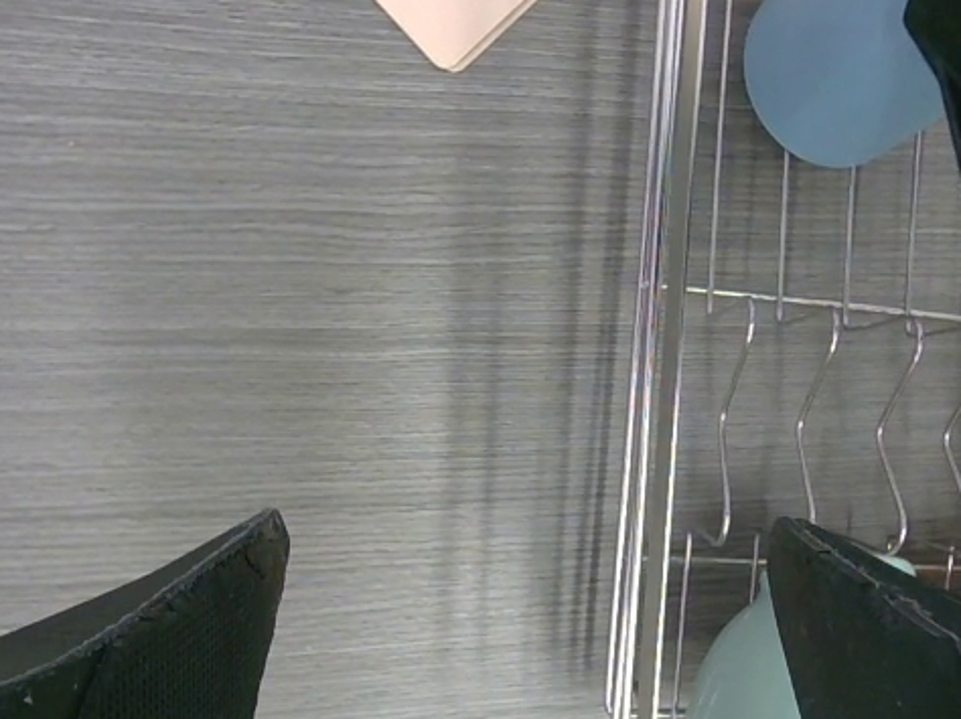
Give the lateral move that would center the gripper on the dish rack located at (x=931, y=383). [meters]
right: 0.179 metres
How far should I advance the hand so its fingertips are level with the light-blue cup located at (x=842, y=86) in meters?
about 0.183 metres
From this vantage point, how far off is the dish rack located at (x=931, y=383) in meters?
about 0.364 metres
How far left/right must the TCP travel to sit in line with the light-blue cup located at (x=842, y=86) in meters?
right: 0.104 metres
